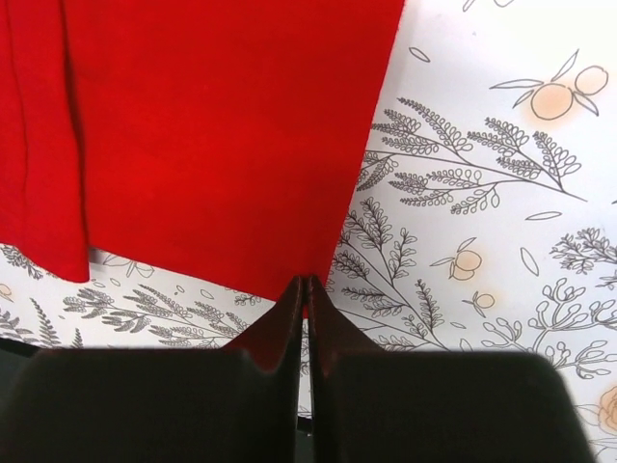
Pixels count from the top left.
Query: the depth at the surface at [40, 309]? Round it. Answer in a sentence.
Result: The camera is separated from the surface at [40, 309] by 20 centimeters.
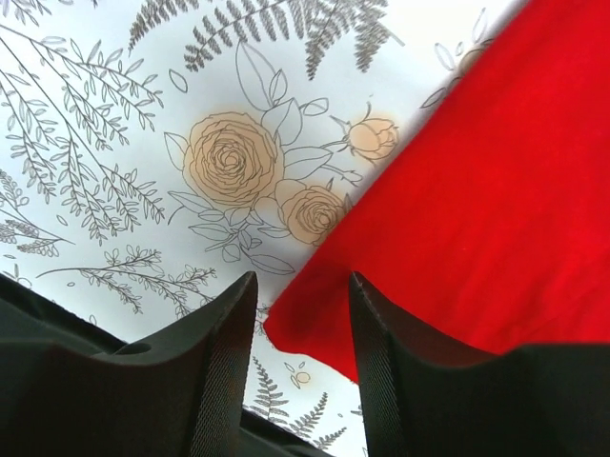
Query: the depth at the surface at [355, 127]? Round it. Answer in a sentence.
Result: The camera is separated from the surface at [355, 127] by 14 centimeters.
